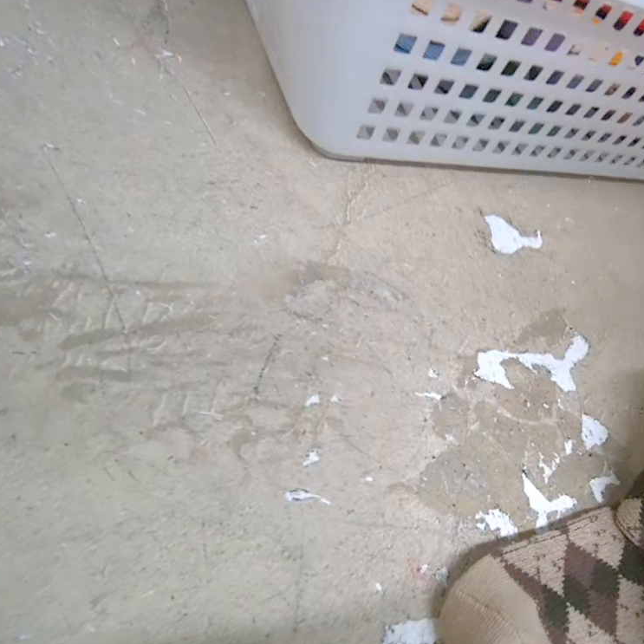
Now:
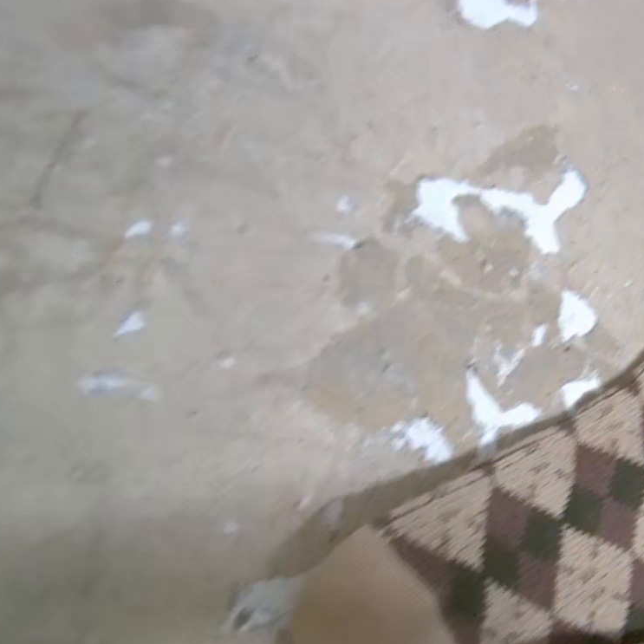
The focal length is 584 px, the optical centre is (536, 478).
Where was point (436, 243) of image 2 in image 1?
[492, 392]
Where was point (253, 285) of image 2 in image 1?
[381, 429]
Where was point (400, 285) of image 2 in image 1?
[472, 421]
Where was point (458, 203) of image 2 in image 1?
[503, 364]
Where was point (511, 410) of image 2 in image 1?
[555, 500]
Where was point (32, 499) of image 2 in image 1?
[261, 571]
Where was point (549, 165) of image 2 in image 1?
[561, 333]
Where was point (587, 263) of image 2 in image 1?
[596, 395]
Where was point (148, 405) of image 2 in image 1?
[324, 508]
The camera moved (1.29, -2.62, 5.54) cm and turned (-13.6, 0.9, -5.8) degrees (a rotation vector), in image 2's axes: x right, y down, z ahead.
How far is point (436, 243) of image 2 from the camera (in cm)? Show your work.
In image 1: (492, 392)
Lens distortion: small, but non-square pixels can throw off triangulation
Depth ≈ 15.9 cm
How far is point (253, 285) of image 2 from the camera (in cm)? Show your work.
In image 1: (381, 429)
Lens distortion: small, but non-square pixels can throw off triangulation
Depth ≈ 13.3 cm
